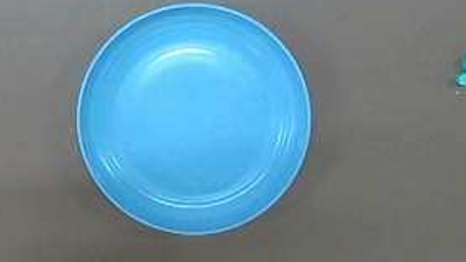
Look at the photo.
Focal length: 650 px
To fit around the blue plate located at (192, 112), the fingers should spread 8 inches.
